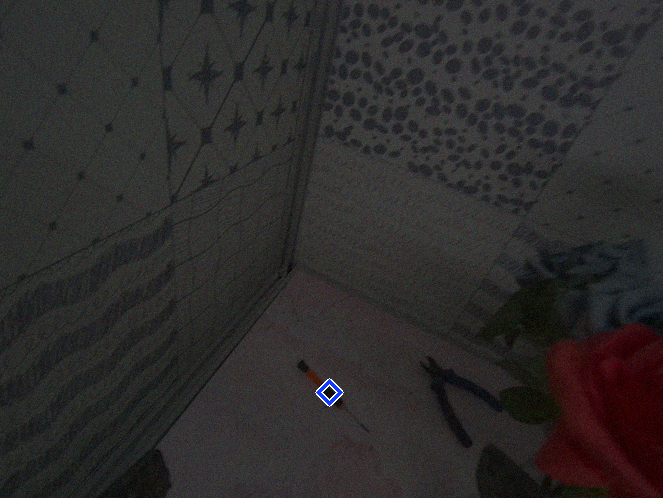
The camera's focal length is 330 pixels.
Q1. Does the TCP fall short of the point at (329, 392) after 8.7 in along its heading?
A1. Yes

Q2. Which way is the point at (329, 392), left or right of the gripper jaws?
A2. Right

